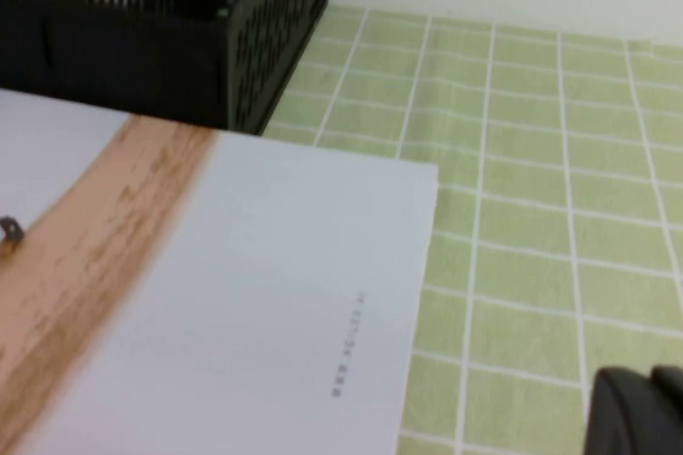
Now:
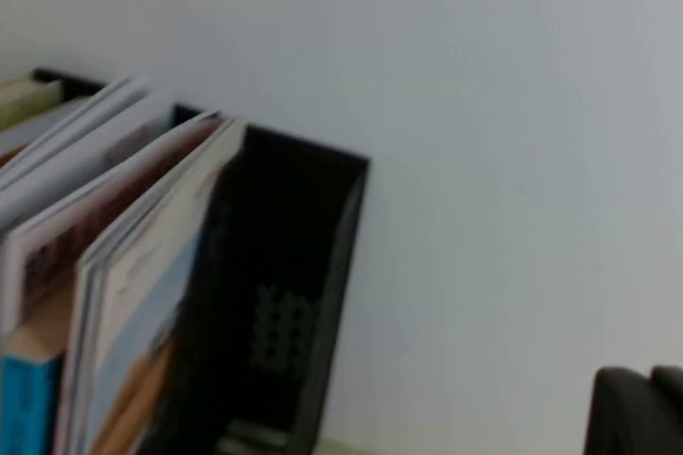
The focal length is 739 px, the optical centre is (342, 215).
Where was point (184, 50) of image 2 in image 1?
out of view
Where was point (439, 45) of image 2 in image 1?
out of view
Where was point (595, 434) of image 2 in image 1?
on the gripper
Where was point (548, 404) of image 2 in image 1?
out of view
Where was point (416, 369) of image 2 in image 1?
out of view
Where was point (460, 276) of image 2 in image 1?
out of view
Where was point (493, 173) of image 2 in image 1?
out of view
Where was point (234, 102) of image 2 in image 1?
out of view
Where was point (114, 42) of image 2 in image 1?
out of view
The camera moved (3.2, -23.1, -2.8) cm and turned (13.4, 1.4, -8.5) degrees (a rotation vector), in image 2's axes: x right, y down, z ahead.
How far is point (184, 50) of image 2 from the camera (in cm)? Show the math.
Match in image 1: out of view, so can't triangulate
Depth: about 51.7 cm
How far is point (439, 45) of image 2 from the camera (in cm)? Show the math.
Match in image 1: out of view, so can't triangulate
Depth: about 47.9 cm
